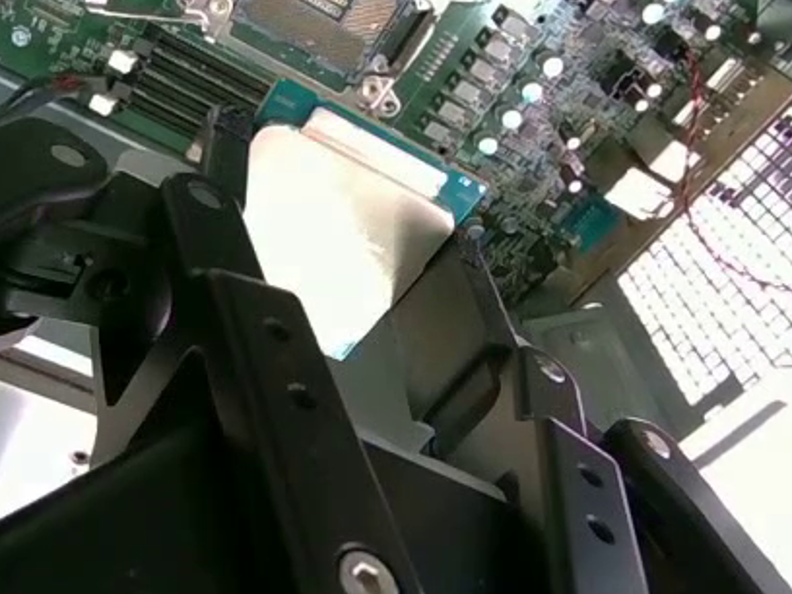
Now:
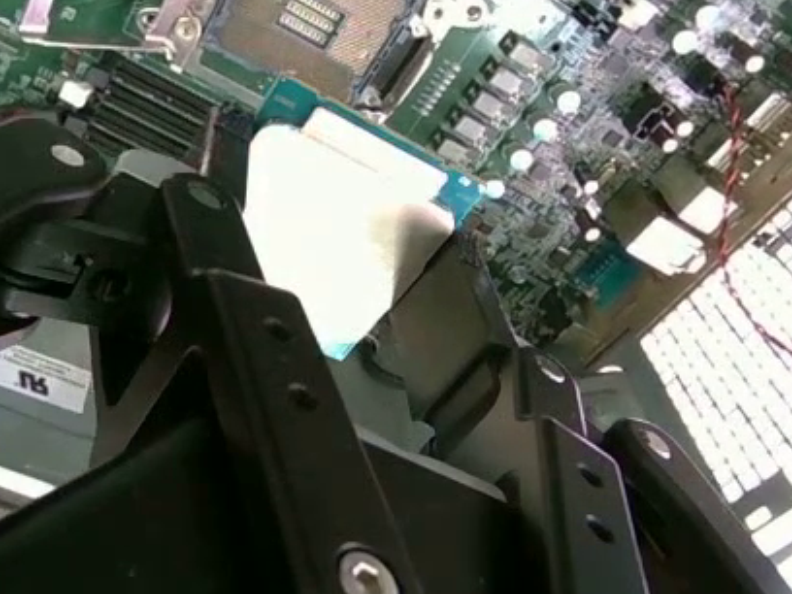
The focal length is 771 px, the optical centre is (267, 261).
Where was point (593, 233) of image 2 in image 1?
[575, 186]
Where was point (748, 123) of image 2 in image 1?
[708, 85]
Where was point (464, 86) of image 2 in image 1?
[462, 54]
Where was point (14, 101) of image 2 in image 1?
[64, 70]
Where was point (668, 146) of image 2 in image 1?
[640, 106]
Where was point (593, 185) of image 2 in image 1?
[575, 141]
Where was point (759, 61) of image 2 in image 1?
[717, 30]
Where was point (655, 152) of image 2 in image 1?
[629, 113]
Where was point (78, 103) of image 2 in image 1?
[124, 70]
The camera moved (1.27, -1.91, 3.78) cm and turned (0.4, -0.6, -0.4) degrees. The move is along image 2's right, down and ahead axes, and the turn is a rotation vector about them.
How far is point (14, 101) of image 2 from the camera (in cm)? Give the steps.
Same point in image 1: (64, 70)
Lens distortion: small
Without the rotation = (64, 70) rotated by (-0.4, 0.6, 0.4) degrees = (74, 75)
Disparity in x = 74 − 14 = 60 px
Pixels from centre = 74 − 267 = -193 px
Depth = (focal length × move right − pixels from centre × move ahead) / disparity = (771 × 1.27 − (-193) × 3.78) / 60 = (979.17 − (-729.54)) / 60 = 1708.71 / 60 = 28.5 cm
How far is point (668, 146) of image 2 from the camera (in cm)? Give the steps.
Same point in image 1: (640, 106)
Lens distortion: small
Without the rotation = (640, 106) rotated by (-0.4, 0.6, 0.4) degrees = (651, 113)
Disparity in y = 113 − 146 = -33 px
Pixels from centre = 113 − 261 = -148 px
Depth = (focal length × move down − pixels from centre × move ahead) / disparity = (771 × (-1.91) − (-148) × 3.78) / (-33) = (-1472.61 − (-559.44)) / (-33) = -913.17 / (-33) = 27.7 cm
